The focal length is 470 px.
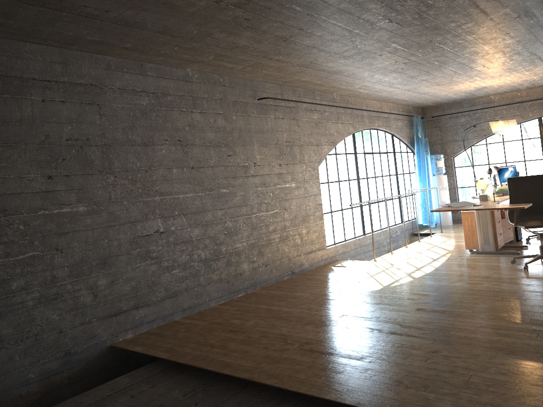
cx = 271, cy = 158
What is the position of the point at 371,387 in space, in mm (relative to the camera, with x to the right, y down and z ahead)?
(577, 1319, 2688)

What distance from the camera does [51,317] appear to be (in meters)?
3.61

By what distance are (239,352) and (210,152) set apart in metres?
2.27

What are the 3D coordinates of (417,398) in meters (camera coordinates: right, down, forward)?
(0.78, 1.29, 2.51)

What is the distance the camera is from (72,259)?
3.78m

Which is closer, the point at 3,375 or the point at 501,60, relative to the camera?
the point at 3,375

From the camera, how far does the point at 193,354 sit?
3512mm

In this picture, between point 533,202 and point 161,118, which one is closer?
point 161,118

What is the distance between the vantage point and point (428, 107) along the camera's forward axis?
10.1m

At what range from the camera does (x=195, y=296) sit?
4.74 meters

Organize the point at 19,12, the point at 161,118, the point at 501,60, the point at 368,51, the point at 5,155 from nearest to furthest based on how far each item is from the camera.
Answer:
the point at 19,12
the point at 5,155
the point at 161,118
the point at 368,51
the point at 501,60

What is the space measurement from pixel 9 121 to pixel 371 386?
3.12 m

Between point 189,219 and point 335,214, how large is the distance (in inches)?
1196

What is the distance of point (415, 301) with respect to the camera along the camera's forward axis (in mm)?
4335

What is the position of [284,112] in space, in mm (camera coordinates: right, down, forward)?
(174, -608, 6257)

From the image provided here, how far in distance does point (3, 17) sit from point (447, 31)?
3.77 metres

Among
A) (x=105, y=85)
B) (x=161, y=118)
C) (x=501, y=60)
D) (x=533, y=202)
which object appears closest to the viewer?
(x=105, y=85)

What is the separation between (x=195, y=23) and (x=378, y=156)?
34.4 metres

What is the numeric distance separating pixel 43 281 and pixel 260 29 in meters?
2.64

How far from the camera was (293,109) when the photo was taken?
6.43 m

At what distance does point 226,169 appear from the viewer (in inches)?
208

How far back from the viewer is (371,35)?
4423 mm
